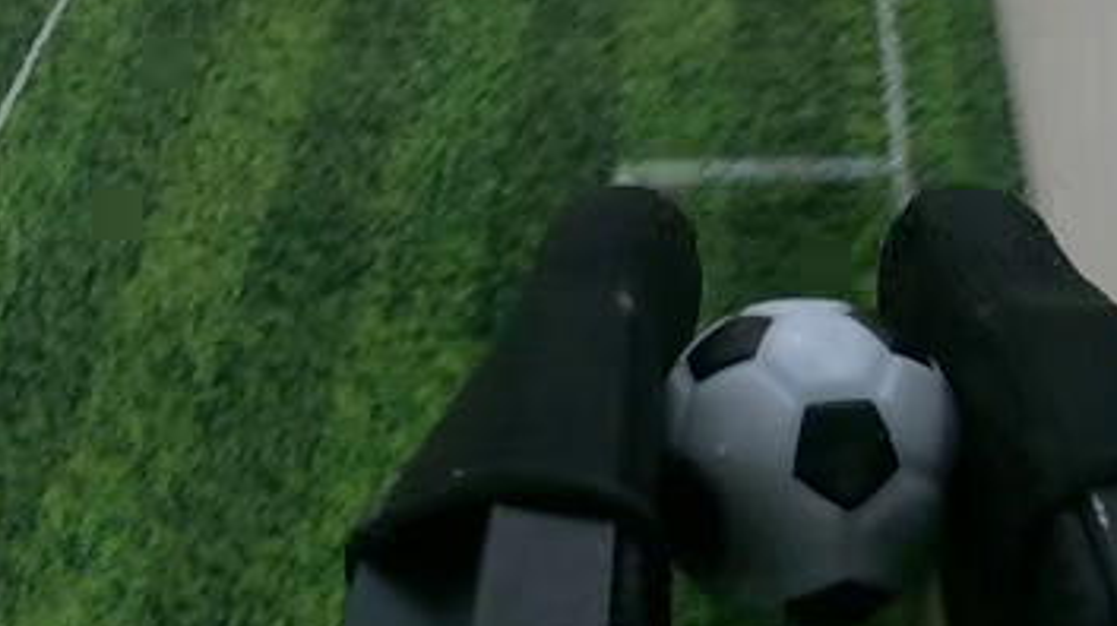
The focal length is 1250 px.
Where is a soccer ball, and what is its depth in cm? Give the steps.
Position in the image: (814, 428)
Edges: (804, 624), (815, 301)
Apparent size = sqrt((815 - 804)**2 + (624 - 301)**2) = 323 px
Actual size ~ 2.1 cm
Distance from the camera = focal length * actual size / apparent size = 1250 * 2.1 / 323 = 8.1 cm
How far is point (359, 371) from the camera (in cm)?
12.7
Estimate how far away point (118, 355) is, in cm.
13.3
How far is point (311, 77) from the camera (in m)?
0.16
